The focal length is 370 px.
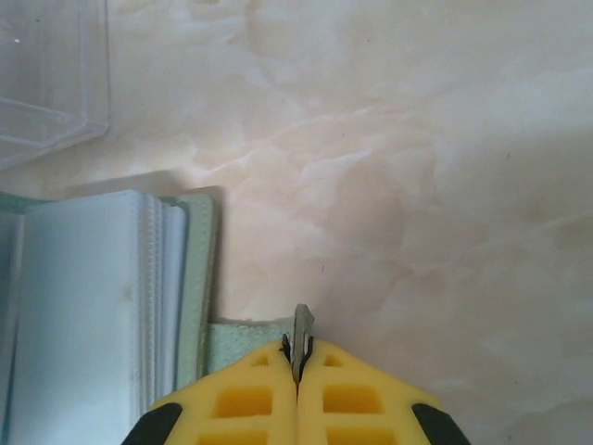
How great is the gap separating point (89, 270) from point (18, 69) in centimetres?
12.2

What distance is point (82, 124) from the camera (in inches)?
5.83

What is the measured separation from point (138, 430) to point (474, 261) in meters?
0.080

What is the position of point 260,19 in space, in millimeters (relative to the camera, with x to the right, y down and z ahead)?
(-12, -70, 122)

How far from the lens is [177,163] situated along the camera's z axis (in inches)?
5.05

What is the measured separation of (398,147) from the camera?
3.95 inches

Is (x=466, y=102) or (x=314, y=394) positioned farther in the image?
(x=466, y=102)

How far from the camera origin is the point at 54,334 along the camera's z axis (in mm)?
118

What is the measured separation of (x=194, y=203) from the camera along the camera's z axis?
119mm

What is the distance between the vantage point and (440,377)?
91mm

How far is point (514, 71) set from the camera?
0.300ft

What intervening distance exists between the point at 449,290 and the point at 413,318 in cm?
1.2

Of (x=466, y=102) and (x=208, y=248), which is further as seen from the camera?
(x=208, y=248)

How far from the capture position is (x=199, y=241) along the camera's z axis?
0.380ft

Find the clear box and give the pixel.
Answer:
(46, 75)

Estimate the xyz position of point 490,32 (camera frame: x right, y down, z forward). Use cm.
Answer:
(5.1, -5.1, 9.4)
